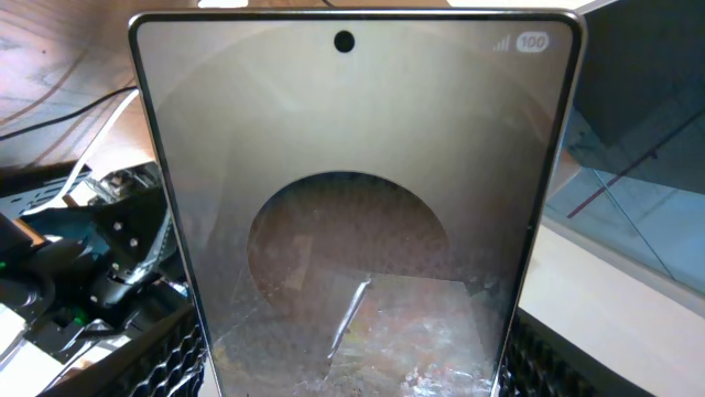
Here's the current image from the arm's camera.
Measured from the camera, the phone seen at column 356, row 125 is 6.9 cm away.
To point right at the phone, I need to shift 0.1 cm to the right and 5.5 cm up.
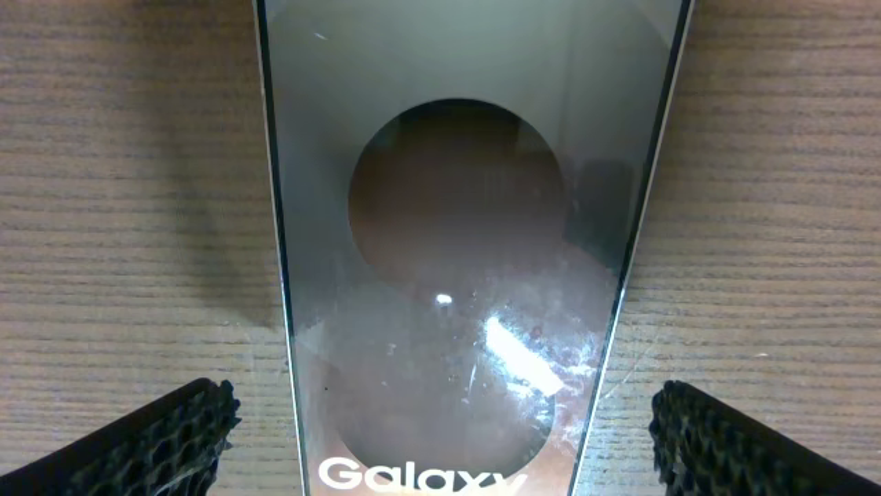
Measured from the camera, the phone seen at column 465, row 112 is 8.8 cm away.
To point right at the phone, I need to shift 0.5 cm to the right and 5.7 cm up.
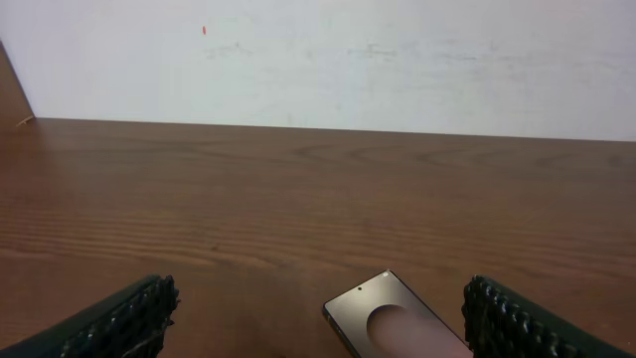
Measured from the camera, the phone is 25.9 cm away.
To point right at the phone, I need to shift 5.5 cm to the right and 14.8 cm down.
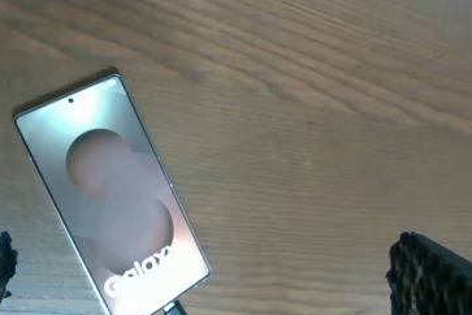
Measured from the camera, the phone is 29.8 cm away.
